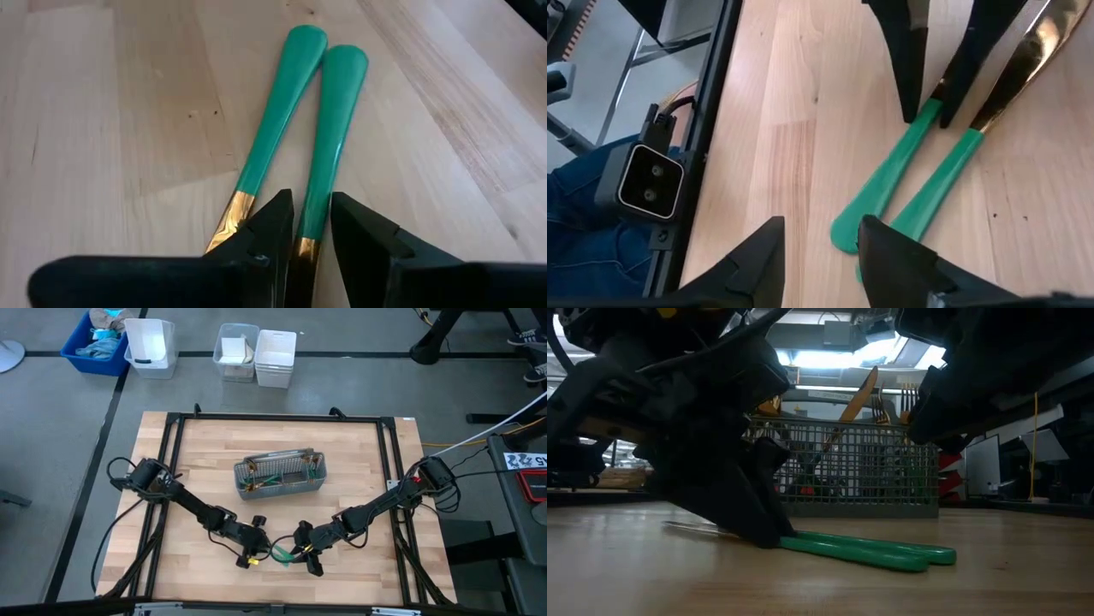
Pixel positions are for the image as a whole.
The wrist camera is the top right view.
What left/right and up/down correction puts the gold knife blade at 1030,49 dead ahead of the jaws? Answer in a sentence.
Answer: That's 0.120 metres right and 0.059 metres up.
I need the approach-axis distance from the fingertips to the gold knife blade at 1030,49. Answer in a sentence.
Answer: The gold knife blade at 1030,49 is 0.092 metres ahead.
